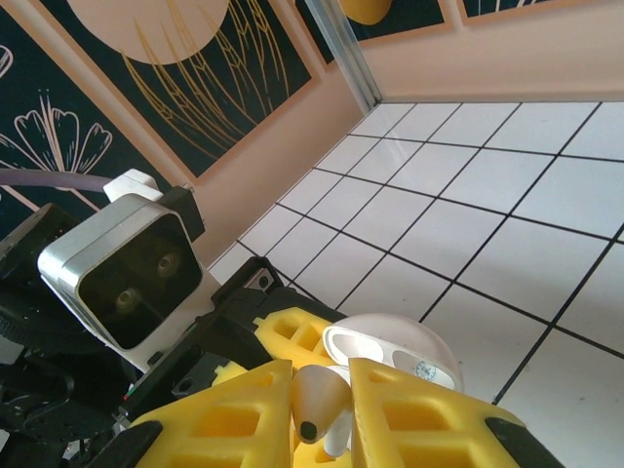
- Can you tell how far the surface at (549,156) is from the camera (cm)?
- About 44.5 cm from the camera.
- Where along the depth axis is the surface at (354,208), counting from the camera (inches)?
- Roughly 22.8 in.
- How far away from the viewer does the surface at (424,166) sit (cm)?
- Roughly 55.8 cm from the viewpoint.
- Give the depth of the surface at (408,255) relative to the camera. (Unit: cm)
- Maybe 45.5 cm.
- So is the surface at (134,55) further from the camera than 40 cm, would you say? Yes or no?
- yes
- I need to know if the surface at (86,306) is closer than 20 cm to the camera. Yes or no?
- yes
